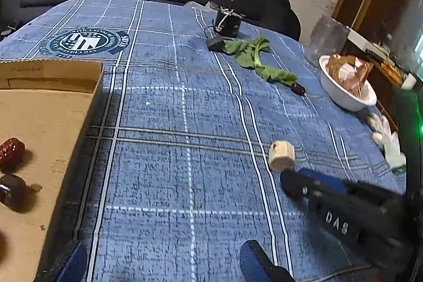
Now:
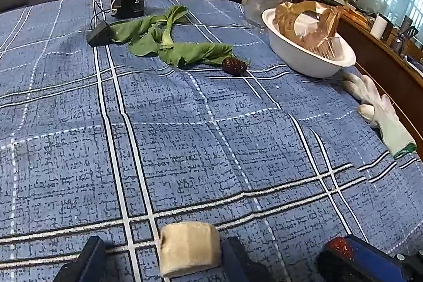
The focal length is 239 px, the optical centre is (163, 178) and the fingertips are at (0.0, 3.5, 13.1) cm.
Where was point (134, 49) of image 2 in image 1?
[238, 61]
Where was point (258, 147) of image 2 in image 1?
[308, 133]
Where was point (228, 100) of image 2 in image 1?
[295, 105]
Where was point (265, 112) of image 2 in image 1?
[314, 117]
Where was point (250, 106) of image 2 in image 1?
[306, 112]
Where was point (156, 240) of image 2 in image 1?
[263, 153]
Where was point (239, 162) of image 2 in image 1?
[299, 136]
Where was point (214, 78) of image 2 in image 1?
[287, 91]
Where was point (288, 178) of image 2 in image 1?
[322, 151]
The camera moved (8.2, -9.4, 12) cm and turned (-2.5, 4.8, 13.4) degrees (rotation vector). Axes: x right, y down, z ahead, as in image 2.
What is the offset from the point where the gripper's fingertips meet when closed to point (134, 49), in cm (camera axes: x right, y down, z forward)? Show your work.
Same point in image 1: (238, 61)
Lens distortion: too large to triangulate
Estimated depth ≈ 24.7 cm
Right of the camera ≈ -3.4 cm
Down from the camera ≈ -15.0 cm
From the fingertips = (right, down, depth) - fingertips = (-3.4, -15.0, 24.7) - (0.0, 3.5, 13.1) = (-3.4, -18.5, 11.6) cm
Would closing now pinch that exact spot? no
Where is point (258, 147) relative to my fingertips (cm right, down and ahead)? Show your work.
Same point in image 1: (308, 133)
Lens distortion: too large to triangulate
Estimated depth ≈ 17.7 cm
Right of the camera ≈ 7.5 cm
Down from the camera ≈ -2.4 cm
From the fingertips = (right, down, depth) - fingertips = (7.5, -2.4, 17.7) - (0.0, 3.5, 13.1) = (7.5, -5.9, 4.6) cm
Would closing now pinch that exact spot? no
